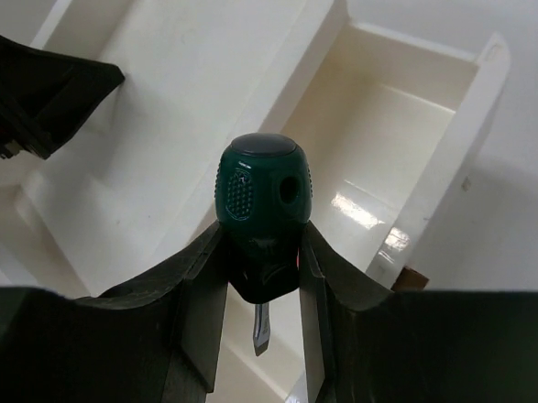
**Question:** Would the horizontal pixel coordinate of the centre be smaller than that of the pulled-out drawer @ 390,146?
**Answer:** Yes

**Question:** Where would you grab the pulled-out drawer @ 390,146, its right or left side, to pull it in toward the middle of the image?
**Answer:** Left

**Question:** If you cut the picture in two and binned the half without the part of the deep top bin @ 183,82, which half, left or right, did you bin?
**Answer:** Right

